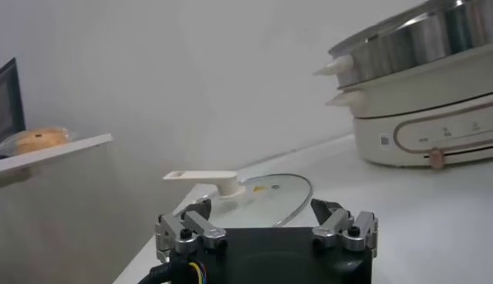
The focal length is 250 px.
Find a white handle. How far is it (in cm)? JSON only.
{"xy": [343, 63], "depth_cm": 40.8}
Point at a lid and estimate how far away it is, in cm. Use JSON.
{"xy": [274, 198], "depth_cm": 43.4}
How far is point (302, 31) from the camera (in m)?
0.725
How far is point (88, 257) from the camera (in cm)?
92.9
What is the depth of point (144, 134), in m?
0.823
